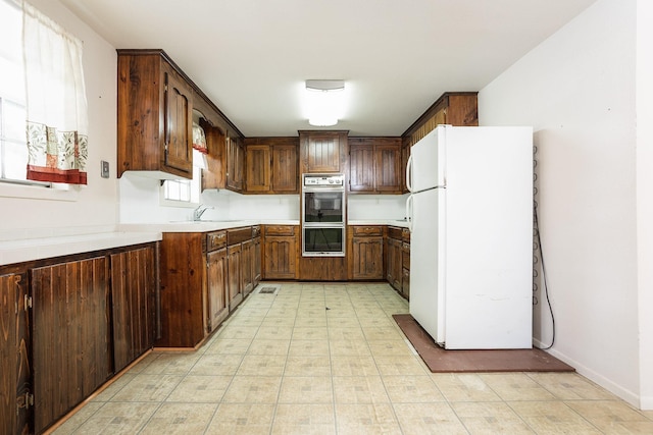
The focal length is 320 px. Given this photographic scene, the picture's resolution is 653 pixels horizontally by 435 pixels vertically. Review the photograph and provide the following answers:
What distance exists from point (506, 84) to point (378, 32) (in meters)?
1.41

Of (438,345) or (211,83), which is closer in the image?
(438,345)

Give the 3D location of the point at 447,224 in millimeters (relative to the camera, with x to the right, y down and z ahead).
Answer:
(898, 53, 2355)

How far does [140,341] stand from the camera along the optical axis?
84.8 inches

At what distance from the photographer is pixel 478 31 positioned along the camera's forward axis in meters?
2.22

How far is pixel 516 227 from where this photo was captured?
2355 millimetres

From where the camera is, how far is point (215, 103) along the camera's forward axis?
12.0 ft

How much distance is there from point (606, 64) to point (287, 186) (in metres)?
4.03

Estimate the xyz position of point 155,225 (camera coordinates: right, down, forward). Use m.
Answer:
(-1.28, 0.06, 2.37)

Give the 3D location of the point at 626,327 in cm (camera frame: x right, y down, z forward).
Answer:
(165, 60, 174)

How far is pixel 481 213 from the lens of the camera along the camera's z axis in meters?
2.36

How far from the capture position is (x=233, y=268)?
3.32 meters

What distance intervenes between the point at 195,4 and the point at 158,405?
7.58ft

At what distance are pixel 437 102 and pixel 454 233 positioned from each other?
6.22ft

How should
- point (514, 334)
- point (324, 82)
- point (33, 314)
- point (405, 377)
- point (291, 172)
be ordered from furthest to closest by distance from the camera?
point (291, 172), point (324, 82), point (514, 334), point (405, 377), point (33, 314)

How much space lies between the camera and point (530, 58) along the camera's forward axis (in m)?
2.52

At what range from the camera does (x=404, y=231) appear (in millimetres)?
3895

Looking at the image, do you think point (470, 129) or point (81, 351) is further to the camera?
point (470, 129)

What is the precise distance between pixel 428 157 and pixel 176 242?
6.84 feet

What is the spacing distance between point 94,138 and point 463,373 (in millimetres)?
2961

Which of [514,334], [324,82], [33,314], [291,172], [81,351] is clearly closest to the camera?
[33,314]

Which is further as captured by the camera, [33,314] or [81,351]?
[81,351]

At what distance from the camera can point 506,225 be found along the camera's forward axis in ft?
7.73
